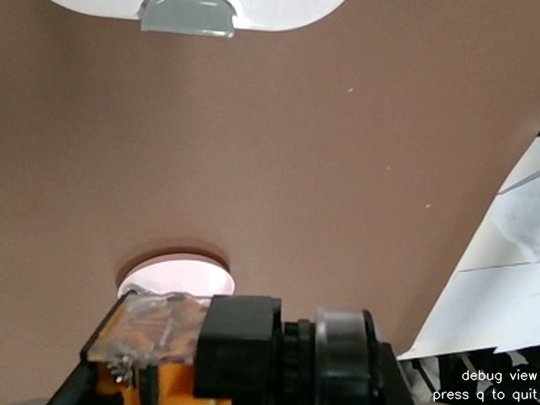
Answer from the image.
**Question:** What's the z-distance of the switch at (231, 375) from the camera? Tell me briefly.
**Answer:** 121 mm, roughly.

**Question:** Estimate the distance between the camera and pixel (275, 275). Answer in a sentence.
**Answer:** It's about 943 mm away.

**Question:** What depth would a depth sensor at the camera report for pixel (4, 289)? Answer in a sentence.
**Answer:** That's 844 mm.

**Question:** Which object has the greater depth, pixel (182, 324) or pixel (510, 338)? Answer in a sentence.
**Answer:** Pixel (510, 338), it's more distant.

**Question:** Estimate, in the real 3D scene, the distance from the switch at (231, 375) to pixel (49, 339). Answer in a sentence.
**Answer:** That's roughly 956 mm.

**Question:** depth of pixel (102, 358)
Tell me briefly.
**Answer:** About 126 mm.

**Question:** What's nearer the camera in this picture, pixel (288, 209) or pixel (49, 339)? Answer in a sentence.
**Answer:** Pixel (288, 209) is closest.

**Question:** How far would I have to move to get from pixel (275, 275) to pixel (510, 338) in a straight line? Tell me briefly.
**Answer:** Around 750 mm.

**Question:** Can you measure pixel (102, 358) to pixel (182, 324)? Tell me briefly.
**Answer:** About 20 mm.

